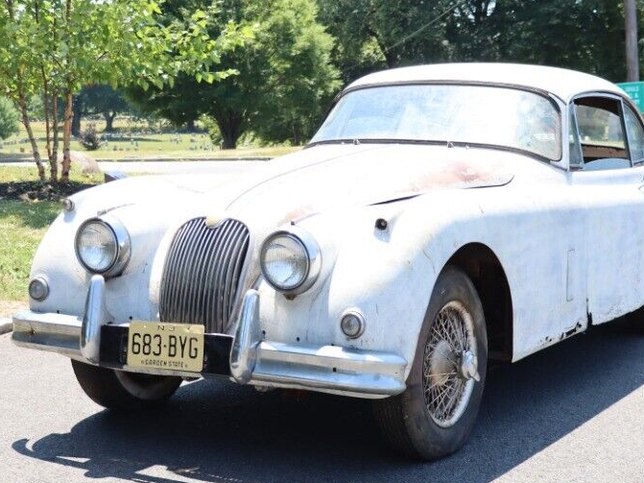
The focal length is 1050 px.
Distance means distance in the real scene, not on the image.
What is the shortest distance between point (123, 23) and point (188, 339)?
1149 centimetres

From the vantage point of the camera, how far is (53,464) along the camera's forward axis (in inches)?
191

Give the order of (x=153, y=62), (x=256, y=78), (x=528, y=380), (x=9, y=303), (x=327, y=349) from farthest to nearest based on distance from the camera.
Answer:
(x=256, y=78) → (x=153, y=62) → (x=9, y=303) → (x=528, y=380) → (x=327, y=349)

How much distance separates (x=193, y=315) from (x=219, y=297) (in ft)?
0.52

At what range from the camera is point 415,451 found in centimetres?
469

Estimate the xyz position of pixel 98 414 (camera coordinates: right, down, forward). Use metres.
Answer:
(-1.22, 0.94, 5.70)

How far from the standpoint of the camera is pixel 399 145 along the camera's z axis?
19.8 feet

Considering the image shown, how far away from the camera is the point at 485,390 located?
6.10 meters

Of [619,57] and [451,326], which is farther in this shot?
[619,57]

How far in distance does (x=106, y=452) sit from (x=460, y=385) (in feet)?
5.65

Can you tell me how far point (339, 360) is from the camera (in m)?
4.30

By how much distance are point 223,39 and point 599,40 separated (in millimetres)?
47789

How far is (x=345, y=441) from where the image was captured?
16.8ft

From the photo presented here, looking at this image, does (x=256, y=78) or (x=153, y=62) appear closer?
(x=153, y=62)

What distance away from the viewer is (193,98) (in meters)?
49.9

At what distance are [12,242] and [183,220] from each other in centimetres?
675

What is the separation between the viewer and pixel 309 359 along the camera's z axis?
435 cm

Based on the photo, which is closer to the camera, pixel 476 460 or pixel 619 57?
pixel 476 460

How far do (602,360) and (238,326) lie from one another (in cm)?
322

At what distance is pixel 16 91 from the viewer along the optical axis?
16389mm

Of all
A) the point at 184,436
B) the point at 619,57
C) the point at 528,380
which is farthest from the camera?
the point at 619,57

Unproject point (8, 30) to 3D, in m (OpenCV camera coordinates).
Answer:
(-4.42, -2.98, 14.83)

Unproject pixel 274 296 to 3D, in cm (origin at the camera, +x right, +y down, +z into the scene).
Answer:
(-20, 24, 456)
